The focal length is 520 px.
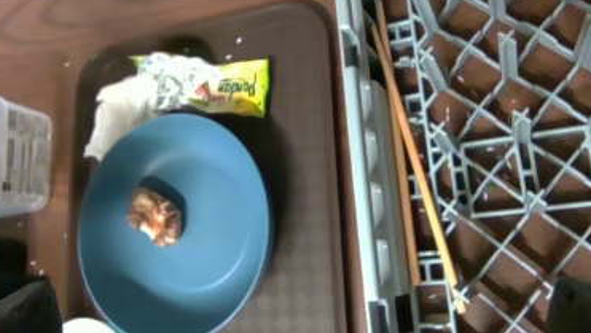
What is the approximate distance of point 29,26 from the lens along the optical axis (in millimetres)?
651

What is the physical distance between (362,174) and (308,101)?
5.93 inches

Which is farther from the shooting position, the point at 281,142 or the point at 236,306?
the point at 281,142

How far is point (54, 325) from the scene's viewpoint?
9.0 cm

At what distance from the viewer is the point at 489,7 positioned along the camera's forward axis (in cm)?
39.6

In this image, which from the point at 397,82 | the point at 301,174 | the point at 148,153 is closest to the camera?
the point at 397,82

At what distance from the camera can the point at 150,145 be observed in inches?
19.84

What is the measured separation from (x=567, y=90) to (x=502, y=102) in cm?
4.8

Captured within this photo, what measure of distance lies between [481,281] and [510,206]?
60mm

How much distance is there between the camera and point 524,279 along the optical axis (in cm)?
38.1

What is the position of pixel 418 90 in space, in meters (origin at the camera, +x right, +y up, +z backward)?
(0.103, 0.064, -0.428)

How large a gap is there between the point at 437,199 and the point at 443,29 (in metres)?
0.146

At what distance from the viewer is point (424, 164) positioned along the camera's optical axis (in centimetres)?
41.5

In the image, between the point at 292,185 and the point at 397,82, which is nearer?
the point at 397,82

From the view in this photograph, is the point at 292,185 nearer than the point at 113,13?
Yes

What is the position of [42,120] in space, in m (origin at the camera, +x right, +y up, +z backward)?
(-0.287, 0.053, -0.589)

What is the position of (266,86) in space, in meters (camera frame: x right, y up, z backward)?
(-0.027, 0.077, -0.493)

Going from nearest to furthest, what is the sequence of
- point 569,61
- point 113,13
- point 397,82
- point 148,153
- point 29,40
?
point 569,61 < point 397,82 < point 148,153 < point 113,13 < point 29,40

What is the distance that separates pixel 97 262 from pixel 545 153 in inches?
15.94

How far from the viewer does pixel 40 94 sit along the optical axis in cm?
62.3

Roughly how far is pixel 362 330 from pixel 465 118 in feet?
0.628

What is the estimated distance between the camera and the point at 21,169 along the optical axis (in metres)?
0.552

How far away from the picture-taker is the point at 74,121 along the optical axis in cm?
59.0
